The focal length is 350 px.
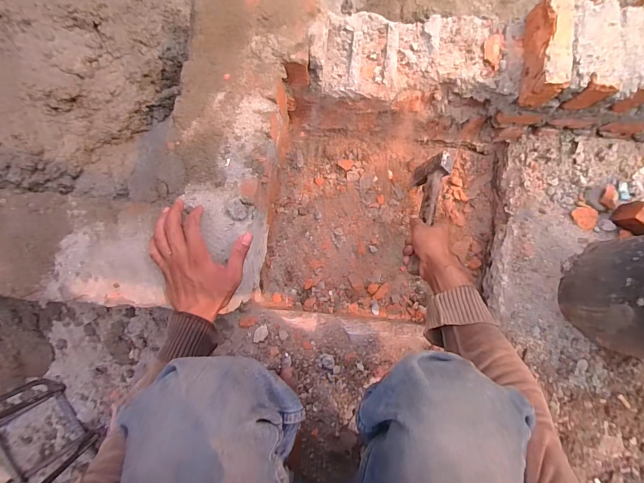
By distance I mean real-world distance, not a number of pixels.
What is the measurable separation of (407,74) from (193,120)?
380 millimetres

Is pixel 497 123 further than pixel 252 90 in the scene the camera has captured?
Yes

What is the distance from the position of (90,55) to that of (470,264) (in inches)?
35.31

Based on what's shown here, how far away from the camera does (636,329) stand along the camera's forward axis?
49.7cm

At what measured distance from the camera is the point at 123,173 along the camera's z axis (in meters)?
0.701

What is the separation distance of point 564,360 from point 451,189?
0.408 meters

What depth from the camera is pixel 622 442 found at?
24.27 inches

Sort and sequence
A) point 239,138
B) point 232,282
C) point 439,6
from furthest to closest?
point 439,6, point 239,138, point 232,282

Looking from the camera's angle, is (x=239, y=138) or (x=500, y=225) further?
(x=500, y=225)

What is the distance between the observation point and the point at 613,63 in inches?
21.04

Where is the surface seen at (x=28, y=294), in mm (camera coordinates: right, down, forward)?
(-435, 79, 513)

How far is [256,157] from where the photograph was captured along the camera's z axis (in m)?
0.537

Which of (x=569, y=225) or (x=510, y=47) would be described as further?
(x=569, y=225)

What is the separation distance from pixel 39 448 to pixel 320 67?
32.40 inches

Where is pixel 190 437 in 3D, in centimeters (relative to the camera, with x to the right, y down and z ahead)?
(-9.5, 14.3, 25.2)

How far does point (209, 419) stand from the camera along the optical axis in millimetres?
260

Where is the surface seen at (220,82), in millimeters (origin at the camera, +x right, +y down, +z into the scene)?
(-157, -247, 537)

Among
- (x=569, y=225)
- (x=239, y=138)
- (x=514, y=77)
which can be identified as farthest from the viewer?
(x=569, y=225)

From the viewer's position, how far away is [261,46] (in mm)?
540

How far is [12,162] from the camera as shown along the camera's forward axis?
0.600m

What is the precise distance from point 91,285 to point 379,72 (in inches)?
22.87

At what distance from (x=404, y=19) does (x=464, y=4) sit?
136 mm

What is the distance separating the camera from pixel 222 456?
0.251m
